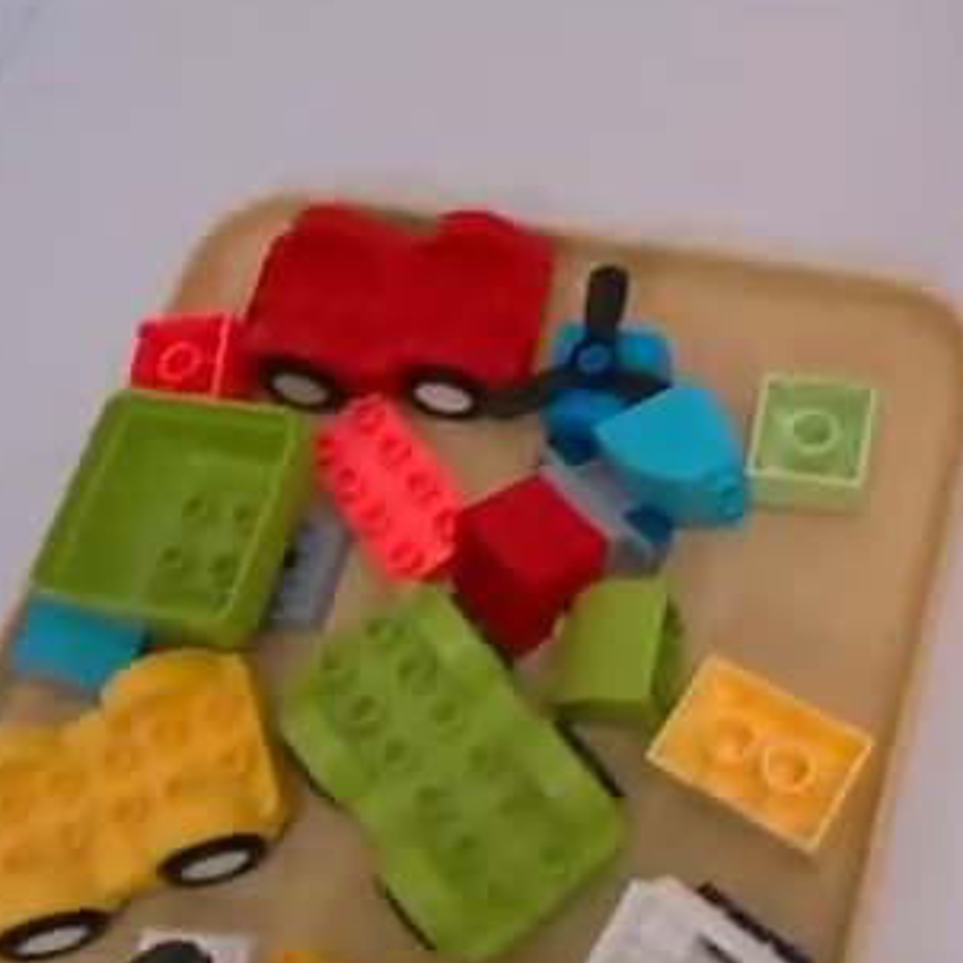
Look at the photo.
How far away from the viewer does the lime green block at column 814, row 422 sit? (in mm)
I'd say 350 mm.
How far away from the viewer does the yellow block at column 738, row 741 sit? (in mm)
I'd say 314 mm.
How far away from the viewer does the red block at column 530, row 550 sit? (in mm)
I'd say 339 mm.
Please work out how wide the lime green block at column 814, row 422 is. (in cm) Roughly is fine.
I'd estimate 3 cm.
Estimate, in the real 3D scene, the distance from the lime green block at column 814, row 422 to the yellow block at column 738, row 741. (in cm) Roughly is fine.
About 9 cm, straight-line.
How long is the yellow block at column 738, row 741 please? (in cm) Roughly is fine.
I'd guess 5 cm.
